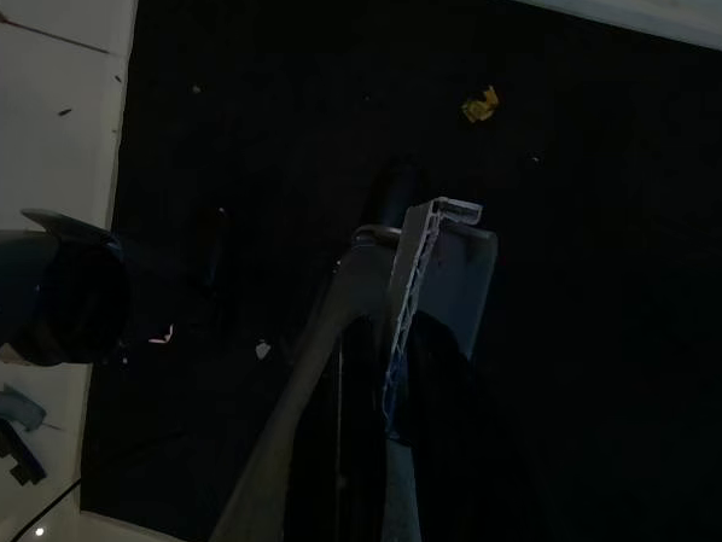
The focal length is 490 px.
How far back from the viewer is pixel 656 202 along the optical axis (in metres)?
0.60

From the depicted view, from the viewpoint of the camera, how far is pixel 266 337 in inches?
27.16

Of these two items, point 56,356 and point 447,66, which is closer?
point 56,356

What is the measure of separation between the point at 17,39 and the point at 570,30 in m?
0.68

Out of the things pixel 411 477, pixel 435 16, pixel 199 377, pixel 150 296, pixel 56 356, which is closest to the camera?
pixel 411 477

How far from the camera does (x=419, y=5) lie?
566 millimetres

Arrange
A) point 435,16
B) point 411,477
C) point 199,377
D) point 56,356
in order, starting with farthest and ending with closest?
1. point 199,377
2. point 435,16
3. point 56,356
4. point 411,477

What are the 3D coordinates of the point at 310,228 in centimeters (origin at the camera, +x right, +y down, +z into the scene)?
(-6.5, -5.7, 63.5)

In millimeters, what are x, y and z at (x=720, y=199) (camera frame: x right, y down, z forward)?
(436, -87, 596)

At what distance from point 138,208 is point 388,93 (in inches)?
14.26

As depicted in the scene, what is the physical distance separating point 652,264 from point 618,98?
0.21 metres

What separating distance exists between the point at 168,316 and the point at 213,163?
0.817 ft

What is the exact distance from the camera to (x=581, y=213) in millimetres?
604

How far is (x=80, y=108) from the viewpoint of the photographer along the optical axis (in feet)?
2.04

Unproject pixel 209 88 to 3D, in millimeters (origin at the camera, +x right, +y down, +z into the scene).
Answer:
(-189, -229, 599)

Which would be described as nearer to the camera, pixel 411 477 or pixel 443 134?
pixel 411 477

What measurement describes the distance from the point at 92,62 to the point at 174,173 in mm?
171

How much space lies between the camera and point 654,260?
2.008 feet

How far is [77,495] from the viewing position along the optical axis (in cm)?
80.3

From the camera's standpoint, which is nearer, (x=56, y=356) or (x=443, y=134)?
(x=56, y=356)

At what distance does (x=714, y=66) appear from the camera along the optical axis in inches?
22.27

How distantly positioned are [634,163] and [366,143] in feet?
1.07

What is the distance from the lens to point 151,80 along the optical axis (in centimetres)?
60.1
